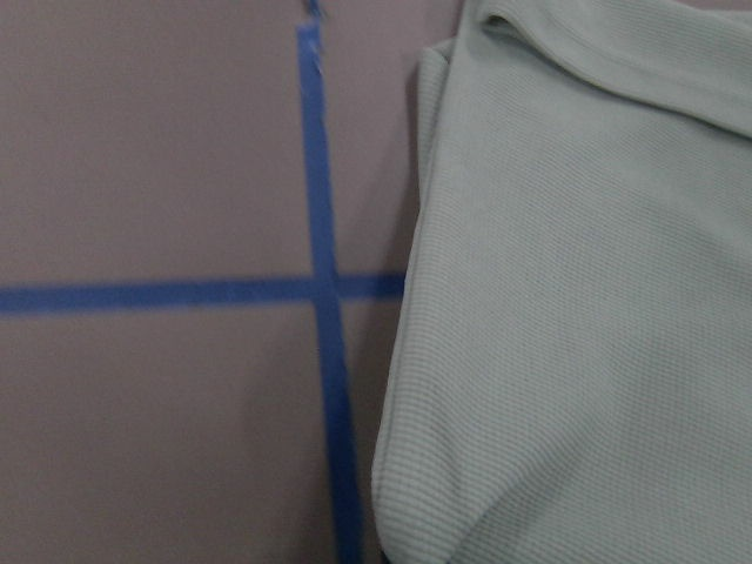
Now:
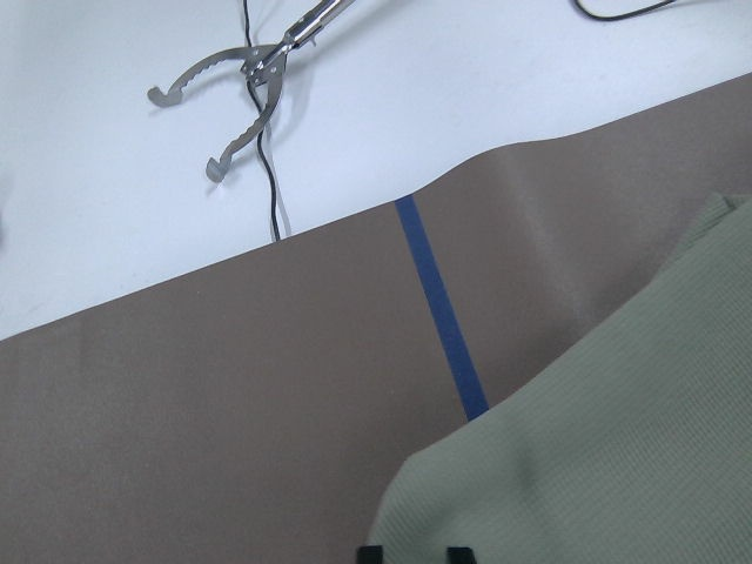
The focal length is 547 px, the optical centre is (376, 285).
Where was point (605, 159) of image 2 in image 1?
out of view
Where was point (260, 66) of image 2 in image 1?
out of view
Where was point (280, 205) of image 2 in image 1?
out of view
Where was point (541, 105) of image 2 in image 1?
out of view
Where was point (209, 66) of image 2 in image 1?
out of view
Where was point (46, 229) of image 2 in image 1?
out of view
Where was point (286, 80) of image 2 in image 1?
out of view
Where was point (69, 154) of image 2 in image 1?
out of view
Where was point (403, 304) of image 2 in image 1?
out of view
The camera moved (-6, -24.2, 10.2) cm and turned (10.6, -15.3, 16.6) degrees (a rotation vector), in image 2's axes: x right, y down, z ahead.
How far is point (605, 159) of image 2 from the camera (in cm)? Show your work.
Match in image 1: out of view, so can't triangulate
Estimated depth ≈ 27.6 cm
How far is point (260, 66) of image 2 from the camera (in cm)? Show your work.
Match in image 1: out of view, so can't triangulate
Estimated depth ≈ 51.3 cm
